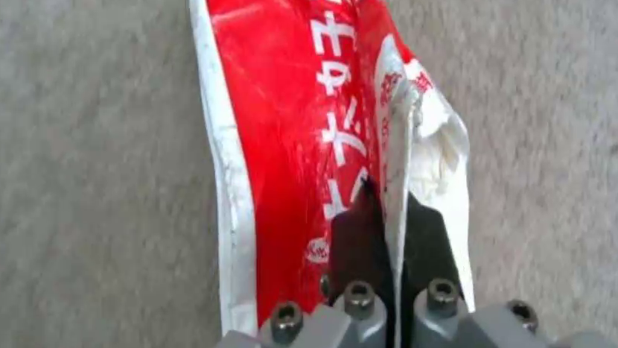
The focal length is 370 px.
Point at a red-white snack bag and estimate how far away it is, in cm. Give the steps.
Pixel: (319, 101)
Opposite edges: (215, 168), (467, 142)
Span in pixels = sqrt((467 - 215)^2 + (168 - 142)^2) = 253 px
Real span ≈ 9.4 cm
Depth = focal length * real span / span in pixels = 370 * 9.4 / 253 = 13.7 cm
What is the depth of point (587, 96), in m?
0.17
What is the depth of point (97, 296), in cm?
10.8
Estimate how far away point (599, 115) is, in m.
0.17
